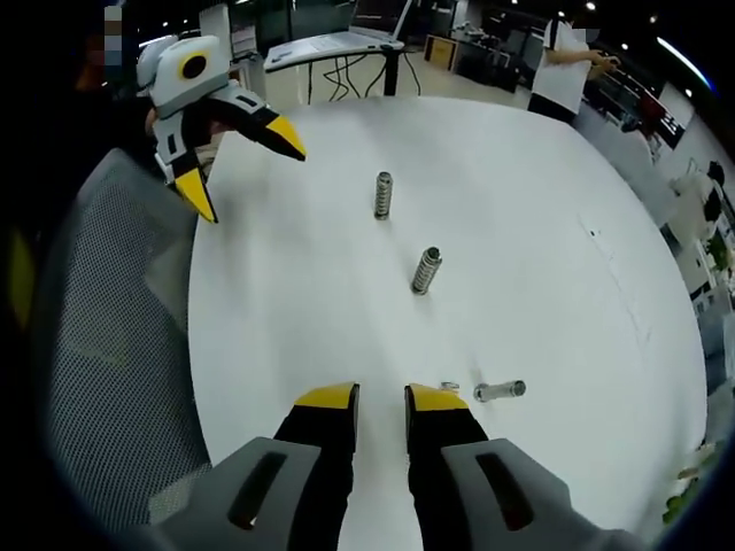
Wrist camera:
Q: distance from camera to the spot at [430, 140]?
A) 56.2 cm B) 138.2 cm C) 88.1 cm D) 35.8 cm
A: D
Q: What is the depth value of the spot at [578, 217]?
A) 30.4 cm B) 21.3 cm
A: A
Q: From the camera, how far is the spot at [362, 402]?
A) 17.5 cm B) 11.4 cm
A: A
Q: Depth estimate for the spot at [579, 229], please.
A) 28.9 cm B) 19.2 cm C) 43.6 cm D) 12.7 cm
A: A
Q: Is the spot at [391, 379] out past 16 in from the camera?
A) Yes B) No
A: B
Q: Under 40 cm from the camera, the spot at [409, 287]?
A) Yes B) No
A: A
